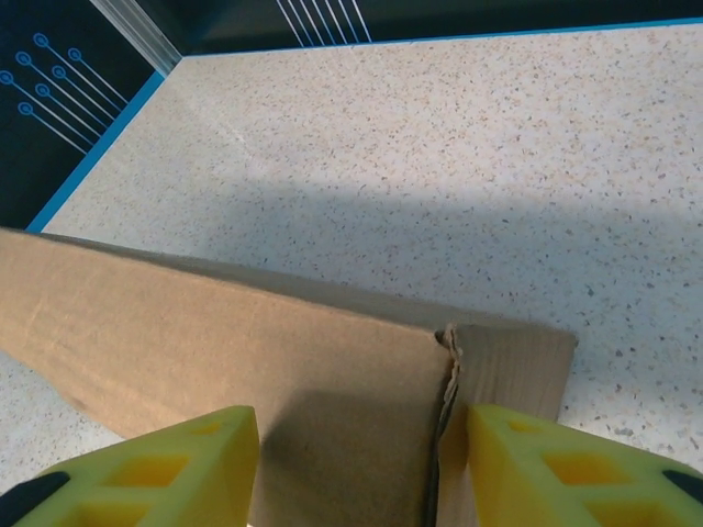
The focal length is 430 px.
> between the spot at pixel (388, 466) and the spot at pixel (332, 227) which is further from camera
the spot at pixel (332, 227)
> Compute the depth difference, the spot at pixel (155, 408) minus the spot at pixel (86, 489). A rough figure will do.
7 cm
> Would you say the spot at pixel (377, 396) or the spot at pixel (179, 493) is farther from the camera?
the spot at pixel (377, 396)
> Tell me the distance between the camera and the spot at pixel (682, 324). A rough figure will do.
21 cm
